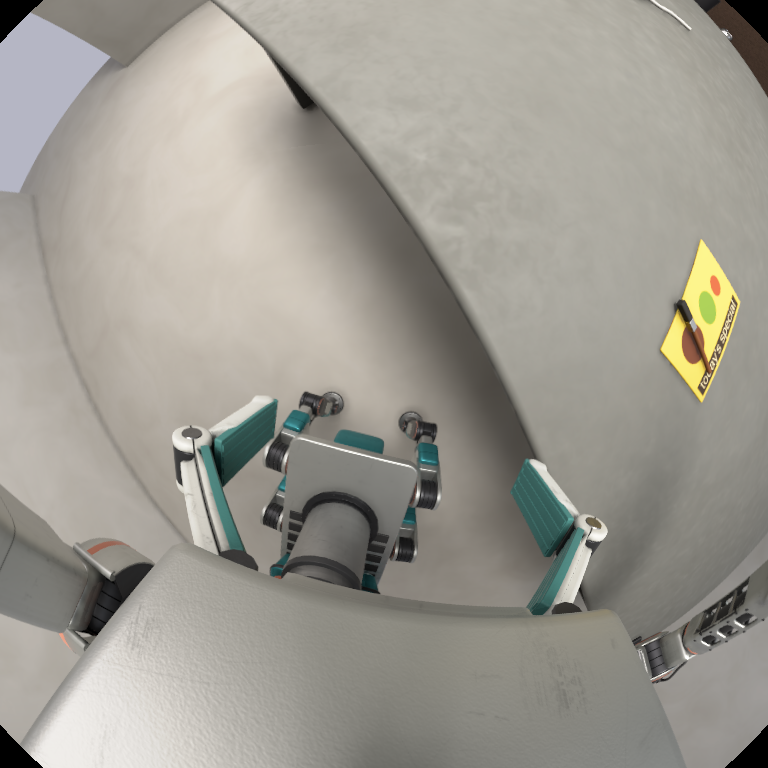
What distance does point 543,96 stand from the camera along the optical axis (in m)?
0.29

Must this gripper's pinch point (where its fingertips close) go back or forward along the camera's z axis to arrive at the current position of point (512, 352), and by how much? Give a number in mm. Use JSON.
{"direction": "forward", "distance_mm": 240}

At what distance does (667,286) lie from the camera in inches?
13.95

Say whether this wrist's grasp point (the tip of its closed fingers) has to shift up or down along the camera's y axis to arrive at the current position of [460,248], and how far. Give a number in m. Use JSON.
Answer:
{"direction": "up", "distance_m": 0.218}

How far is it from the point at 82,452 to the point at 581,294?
7.423ft

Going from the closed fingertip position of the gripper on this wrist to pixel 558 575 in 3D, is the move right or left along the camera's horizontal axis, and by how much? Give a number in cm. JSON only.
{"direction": "right", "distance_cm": 4.7}

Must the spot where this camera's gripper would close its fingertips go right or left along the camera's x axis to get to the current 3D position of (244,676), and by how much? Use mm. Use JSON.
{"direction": "left", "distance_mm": 27}

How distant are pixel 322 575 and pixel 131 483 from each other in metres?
1.76

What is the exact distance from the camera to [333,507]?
66.2 centimetres

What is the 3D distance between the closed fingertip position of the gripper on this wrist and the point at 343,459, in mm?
533

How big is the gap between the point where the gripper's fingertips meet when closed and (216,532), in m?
0.11

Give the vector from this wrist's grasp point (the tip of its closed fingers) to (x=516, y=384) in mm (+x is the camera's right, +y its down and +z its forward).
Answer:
(182, -36, 251)

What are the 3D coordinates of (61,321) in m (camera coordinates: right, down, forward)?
(-2.193, -0.425, 1.247)

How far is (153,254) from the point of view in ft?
3.66

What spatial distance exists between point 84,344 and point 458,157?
2.17m

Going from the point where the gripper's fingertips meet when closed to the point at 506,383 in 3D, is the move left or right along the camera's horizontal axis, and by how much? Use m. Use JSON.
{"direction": "right", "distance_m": 0.168}

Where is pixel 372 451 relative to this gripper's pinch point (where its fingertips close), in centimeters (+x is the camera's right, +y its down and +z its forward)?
(-3.7, 12.6, 56.7)

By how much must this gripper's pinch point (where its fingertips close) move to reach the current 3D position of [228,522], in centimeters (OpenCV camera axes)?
(-5.2, 0.1, -9.6)

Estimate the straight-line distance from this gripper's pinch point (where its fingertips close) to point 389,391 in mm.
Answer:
1038

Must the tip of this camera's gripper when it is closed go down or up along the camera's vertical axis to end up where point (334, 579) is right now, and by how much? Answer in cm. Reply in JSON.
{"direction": "down", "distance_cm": 31.5}
